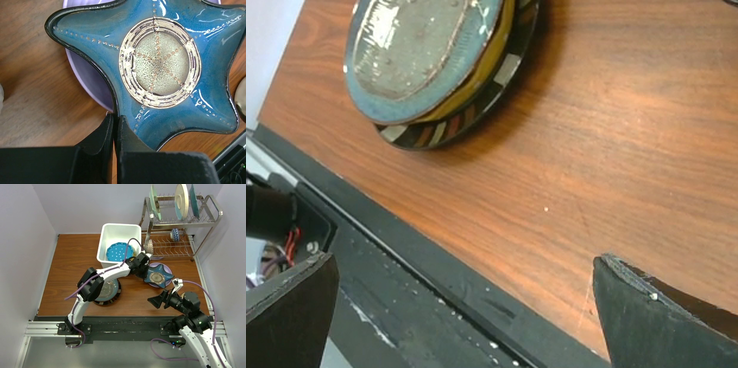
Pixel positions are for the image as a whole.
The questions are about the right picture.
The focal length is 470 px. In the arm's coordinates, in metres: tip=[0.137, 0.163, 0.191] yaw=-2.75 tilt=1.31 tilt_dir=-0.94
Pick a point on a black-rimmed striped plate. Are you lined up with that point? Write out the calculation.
Black-rimmed striped plate: at (476, 114)
Spot straight below the gripper: (668, 309)
Offset right in the image ≈ -0.124 m
Offset up in the image ≈ 0.168 m
Image right, in the arm's axes = (cos(yaw), sin(yaw)) = (cos(-2.75), sin(-2.75)) = (-0.924, -0.382)
Image up, in the arm's axes = (-sin(yaw), cos(yaw)) = (0.382, -0.924)
Move = offset right × image right + offset up × image up = -0.124 × (-0.924, -0.382) + 0.168 × (0.382, -0.924) = (0.179, -0.108) m
New position = tip + move = (0.137, 0.163) + (0.179, -0.108) = (0.316, 0.055) m
Distance to move = √(0.179² + (-0.108)²) = 0.209 m
Lined up (within 0.02 m)? 0.209 ≥ 0.02, so no
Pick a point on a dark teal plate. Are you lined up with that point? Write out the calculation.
Dark teal plate: at (428, 13)
Spot straight below the gripper: (668, 309)
Offset right in the image ≈ -0.163 m
Offset up in the image ≈ 0.281 m
Image right, in the arm's axes = (cos(yaw), sin(yaw)) = (cos(-2.75), sin(-2.75)) = (-0.924, -0.382)
Image up, in the arm's axes = (-sin(yaw), cos(yaw)) = (0.382, -0.924)
Move = offset right × image right + offset up × image up = -0.163 × (-0.924, -0.382) + 0.281 × (0.382, -0.924) = (0.258, -0.197) m
New position = tip + move = (0.137, 0.163) + (0.258, -0.197) = (0.395, -0.034) m
Distance to move = √(0.258² + (-0.197)²) = 0.325 m
Lined up (within 0.02 m)? 0.325 ≥ 0.02, so no
